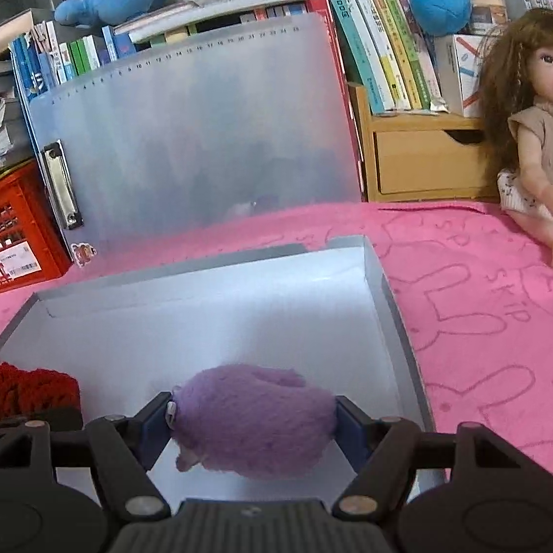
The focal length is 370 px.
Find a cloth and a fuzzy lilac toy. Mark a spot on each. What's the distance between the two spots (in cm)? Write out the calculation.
Cloth: at (525, 348), depth: about 18.0 cm
Fuzzy lilac toy: at (255, 422), depth: about 12.0 cm
Offset across the image: about 16.8 cm
Depth offset = 18.0 - 12.0 = 6.0 cm
Straight-line distance = sqrt(offset across the image^2 + depth offset^2) = sqrt(16.8^2 + 6.0^2) = 17.8 cm
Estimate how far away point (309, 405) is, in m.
0.122
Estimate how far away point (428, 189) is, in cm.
34.5
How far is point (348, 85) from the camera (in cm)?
31.1
